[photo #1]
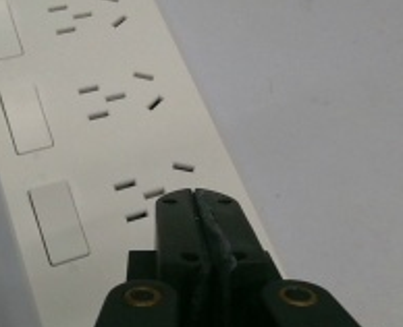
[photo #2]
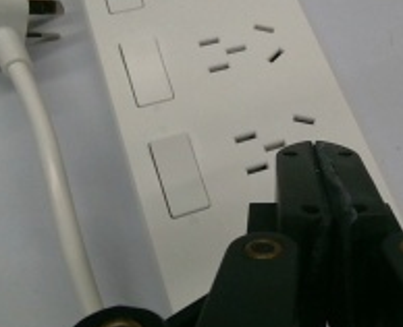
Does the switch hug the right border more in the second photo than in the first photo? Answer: Yes
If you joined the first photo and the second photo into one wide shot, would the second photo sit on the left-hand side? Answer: Yes
